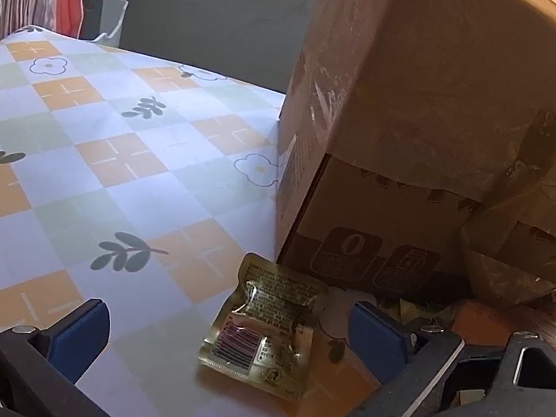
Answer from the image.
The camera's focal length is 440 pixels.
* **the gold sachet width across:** 2.2 inches
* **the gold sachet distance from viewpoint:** 9.2 inches
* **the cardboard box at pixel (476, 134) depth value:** 7.6 inches
